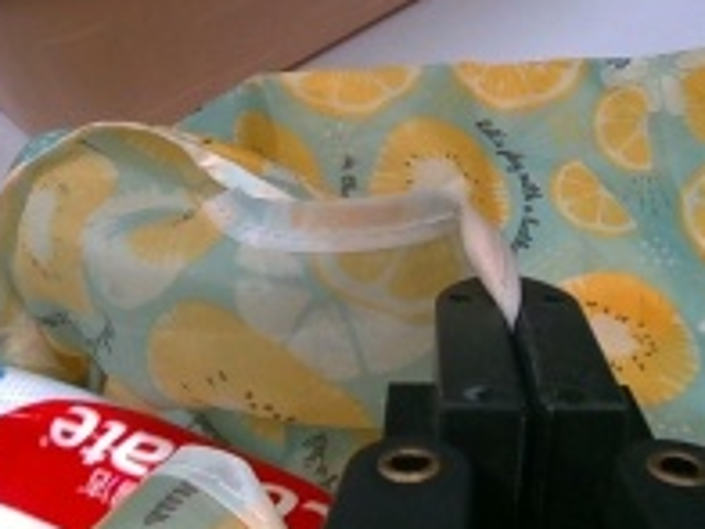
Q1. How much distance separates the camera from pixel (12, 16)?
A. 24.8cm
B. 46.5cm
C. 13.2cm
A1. A.

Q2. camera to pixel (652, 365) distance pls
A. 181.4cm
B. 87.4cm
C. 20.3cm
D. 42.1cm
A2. C.

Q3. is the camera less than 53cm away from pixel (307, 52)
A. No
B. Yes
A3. B.

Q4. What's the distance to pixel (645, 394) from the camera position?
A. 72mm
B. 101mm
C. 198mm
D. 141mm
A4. C.

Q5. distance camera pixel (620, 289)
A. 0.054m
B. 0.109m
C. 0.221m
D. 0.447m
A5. C.

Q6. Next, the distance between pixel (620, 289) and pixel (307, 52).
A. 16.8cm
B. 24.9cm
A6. A.

